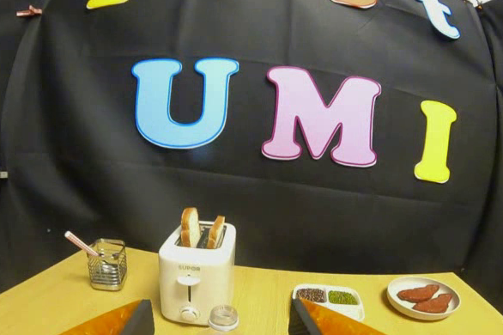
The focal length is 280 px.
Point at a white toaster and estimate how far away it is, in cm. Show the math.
Pixel: (196, 269)
Endpoints: (159, 274), (233, 274)
Size in the image = 233 - 159 = 74 px
True size: about 12.0 cm
Distance = focal length * true size / size in the image = 280 * 12.0 / 74 = 45.4 cm
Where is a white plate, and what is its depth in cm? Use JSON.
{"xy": [405, 282], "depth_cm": 57.8}
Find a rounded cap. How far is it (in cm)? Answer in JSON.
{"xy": [222, 316], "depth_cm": 24.4}
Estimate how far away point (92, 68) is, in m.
0.74
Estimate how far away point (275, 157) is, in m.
0.77
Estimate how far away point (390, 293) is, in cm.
52.6
